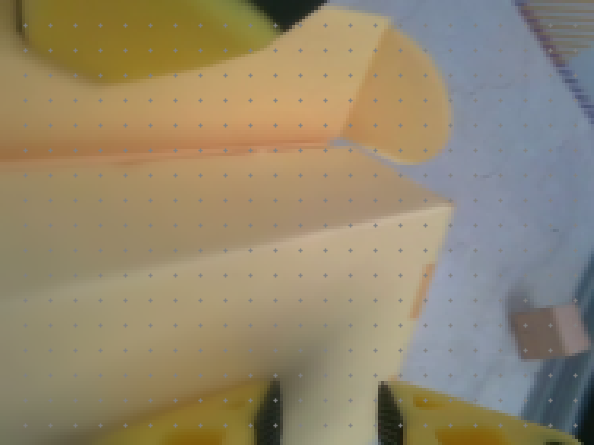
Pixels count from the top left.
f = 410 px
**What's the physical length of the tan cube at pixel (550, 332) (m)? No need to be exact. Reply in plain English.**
Roughly 0.04m.

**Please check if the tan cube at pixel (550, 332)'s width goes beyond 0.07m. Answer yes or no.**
no

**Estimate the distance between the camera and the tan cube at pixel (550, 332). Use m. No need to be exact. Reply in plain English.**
Depth: 0.25m.

